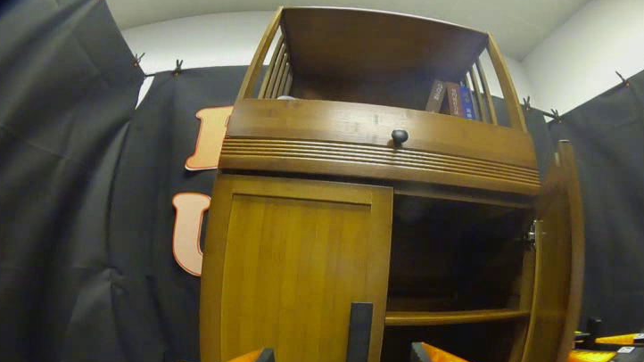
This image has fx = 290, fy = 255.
<question>the surface at <376, 200> vs the surface at <228, 59>, which is further away</question>
<answer>surface at <228, 59></answer>
<question>whether the surface at <500, 53> is farther from the viewer than the surface at <558, 231></question>
<answer>Yes</answer>
<question>The surface at <466, 261> and the surface at <350, 355>: which is further from the camera?</question>
<answer>surface at <466, 261></answer>
